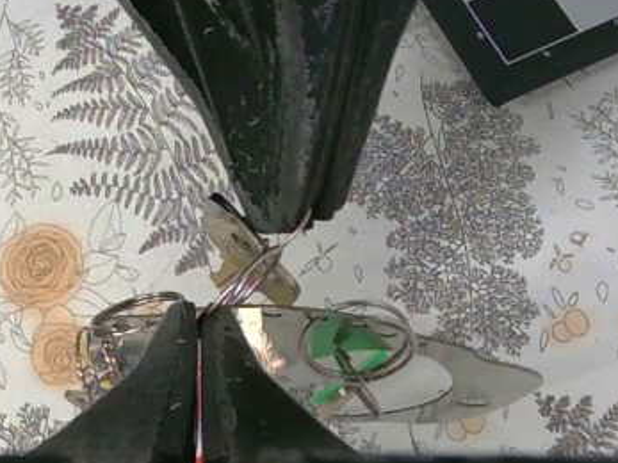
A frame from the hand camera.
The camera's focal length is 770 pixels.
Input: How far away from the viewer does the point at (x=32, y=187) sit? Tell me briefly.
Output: Approximately 343 mm.
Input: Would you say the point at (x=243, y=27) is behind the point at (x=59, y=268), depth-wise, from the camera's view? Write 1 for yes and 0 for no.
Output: 0
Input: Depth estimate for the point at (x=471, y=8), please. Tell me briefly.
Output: About 359 mm.
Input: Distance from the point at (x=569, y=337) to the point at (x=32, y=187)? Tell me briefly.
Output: approx 241 mm
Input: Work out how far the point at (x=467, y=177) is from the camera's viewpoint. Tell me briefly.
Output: Roughly 353 mm.
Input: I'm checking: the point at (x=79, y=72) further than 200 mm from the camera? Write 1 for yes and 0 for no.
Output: 1
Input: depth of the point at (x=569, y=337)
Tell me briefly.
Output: 331 mm from the camera.
